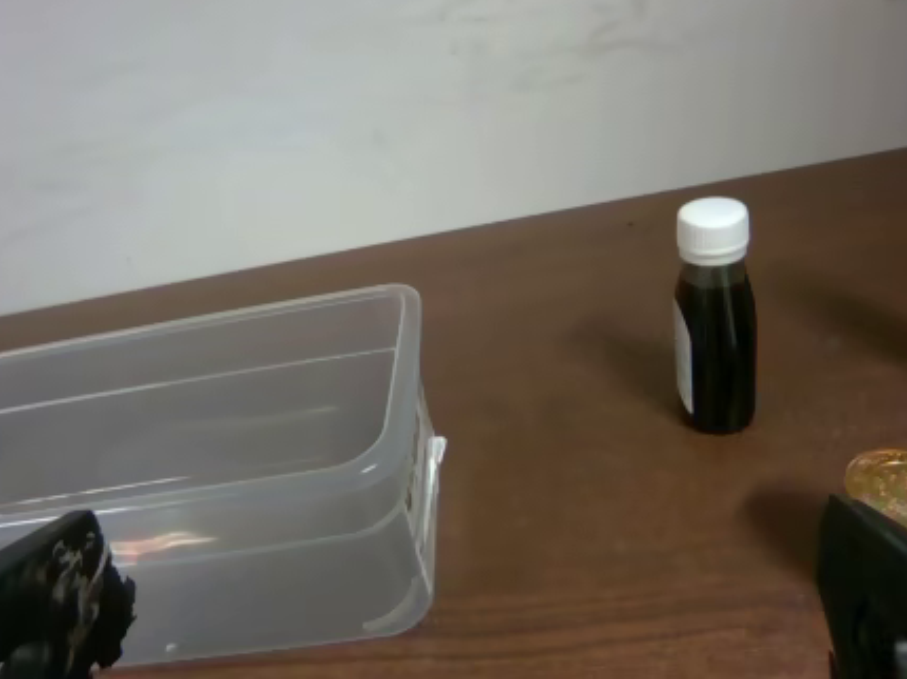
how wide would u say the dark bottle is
34 millimeters.
